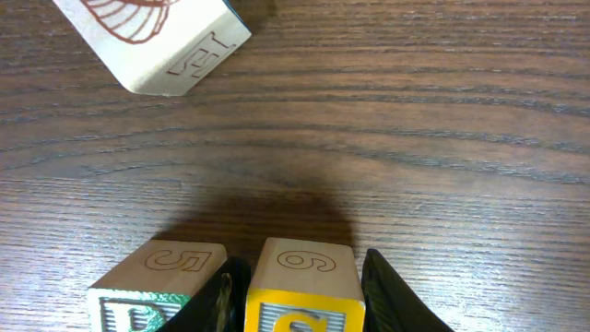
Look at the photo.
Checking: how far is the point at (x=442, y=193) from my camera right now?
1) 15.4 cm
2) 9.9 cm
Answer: 2
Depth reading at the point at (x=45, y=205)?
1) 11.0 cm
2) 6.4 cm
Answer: 1
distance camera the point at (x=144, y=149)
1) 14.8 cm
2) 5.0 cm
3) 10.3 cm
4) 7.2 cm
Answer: 3
